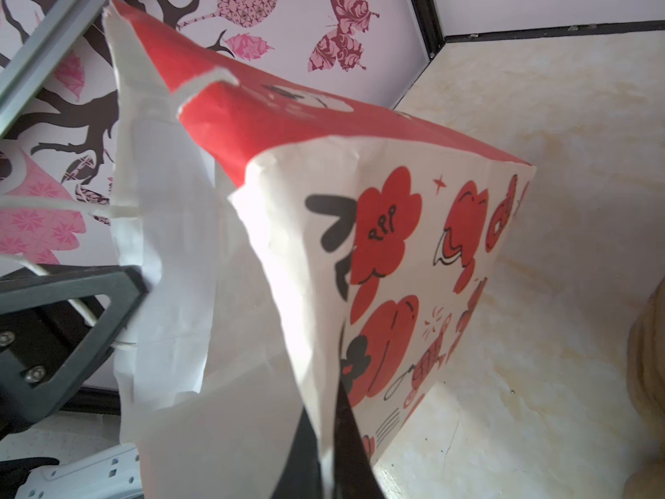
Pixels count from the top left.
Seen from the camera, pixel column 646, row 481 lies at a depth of 8.8 inches.
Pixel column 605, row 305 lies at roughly 11.2 inches from the camera.
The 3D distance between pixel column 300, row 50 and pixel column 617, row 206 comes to 20.4 inches.
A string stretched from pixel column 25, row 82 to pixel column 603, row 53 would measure 30.5 inches.
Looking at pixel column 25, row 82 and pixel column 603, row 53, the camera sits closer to pixel column 25, row 82.
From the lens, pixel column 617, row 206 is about 12.4 inches away.
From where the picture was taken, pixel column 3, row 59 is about 12.6 inches away.
